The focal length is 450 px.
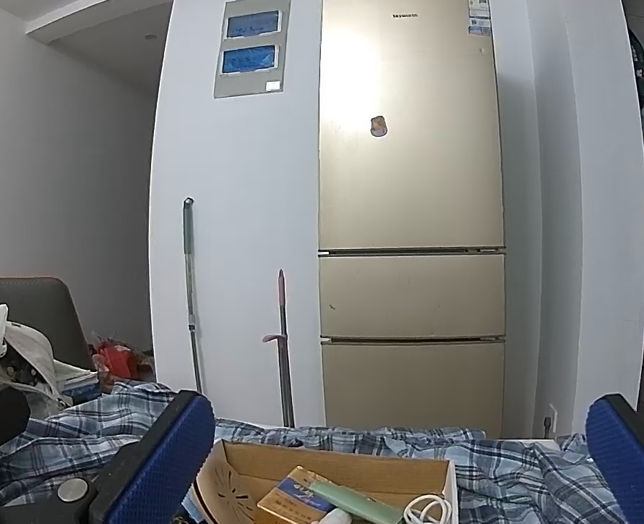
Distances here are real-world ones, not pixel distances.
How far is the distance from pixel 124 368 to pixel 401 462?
2.940 metres

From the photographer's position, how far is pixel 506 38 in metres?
1.597

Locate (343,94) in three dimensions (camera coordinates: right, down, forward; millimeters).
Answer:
(52, -488, 1236)

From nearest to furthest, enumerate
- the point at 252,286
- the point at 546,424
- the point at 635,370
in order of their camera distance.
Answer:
1. the point at 635,370
2. the point at 546,424
3. the point at 252,286

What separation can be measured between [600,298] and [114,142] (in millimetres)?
3524

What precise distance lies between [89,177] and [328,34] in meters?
2.571

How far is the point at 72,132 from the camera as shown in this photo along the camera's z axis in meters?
2.859

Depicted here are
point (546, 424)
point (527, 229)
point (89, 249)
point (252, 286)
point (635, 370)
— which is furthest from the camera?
point (89, 249)

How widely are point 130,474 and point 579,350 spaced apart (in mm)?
1387

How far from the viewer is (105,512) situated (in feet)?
0.231

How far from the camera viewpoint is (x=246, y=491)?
0.346 meters

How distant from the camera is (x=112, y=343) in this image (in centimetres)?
307.3

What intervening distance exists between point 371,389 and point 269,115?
1.200m

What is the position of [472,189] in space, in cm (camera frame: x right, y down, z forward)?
(40.9, -20.0, 116.2)

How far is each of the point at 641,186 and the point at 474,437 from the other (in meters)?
1.098

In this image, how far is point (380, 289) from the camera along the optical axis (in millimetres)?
1227

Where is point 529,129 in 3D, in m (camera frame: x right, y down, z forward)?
(0.822, -0.543, 1.599)

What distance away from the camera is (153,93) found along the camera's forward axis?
3.732 m

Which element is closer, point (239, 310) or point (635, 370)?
point (635, 370)

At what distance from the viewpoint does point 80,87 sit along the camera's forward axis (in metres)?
2.875

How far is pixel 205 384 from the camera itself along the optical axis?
1.914 m

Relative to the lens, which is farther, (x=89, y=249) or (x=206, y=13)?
(x=89, y=249)

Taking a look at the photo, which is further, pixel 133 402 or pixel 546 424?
pixel 546 424
